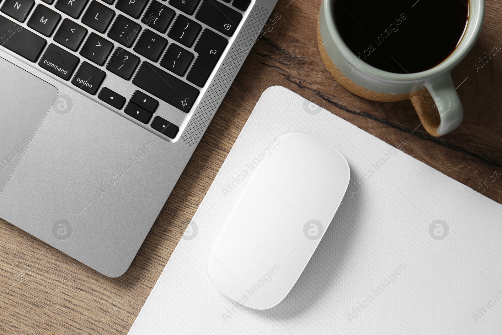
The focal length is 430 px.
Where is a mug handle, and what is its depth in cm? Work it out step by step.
Position in the image: (439, 106)
Opposite edges: (438, 77), (440, 135)
Size in the image = √((440 - 438)² + (135 - 77)²) = 58 px
True size ≈ 3.1 cm
Depth = focal length × true size / size in the image = 430 × 3.1 / 58 = 23.0 cm
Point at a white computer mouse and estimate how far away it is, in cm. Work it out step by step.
Position in the image: (278, 220)
Opposite edges: (233, 299), (323, 142)
Size in the image = √((323 - 233)² + (299 - 142)²) = 181 px
True size ≈ 11.2 cm
Depth = focal length × true size / size in the image = 430 × 11.2 / 181 = 26.6 cm
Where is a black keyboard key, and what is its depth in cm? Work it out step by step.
Position in the image: (165, 87)
Opposite edges: (137, 71), (194, 102)
Size in the image = √((194 - 137)² + (102 - 71)²) = 65 px
True size ≈ 4.2 cm
Depth = focal length × true size / size in the image = 430 × 4.2 / 65 = 27.8 cm
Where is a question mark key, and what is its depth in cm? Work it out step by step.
Position in the image: (123, 63)
Opposite edges: (110, 59), (135, 67)
Size in the image = √((135 - 110)² + (67 - 59)²) = 26 px
True size ≈ 1.7 cm
Depth = focal length × true size / size in the image = 430 × 1.7 / 26 = 28.1 cm
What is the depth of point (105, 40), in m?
0.28
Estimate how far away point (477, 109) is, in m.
0.29
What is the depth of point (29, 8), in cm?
27.9
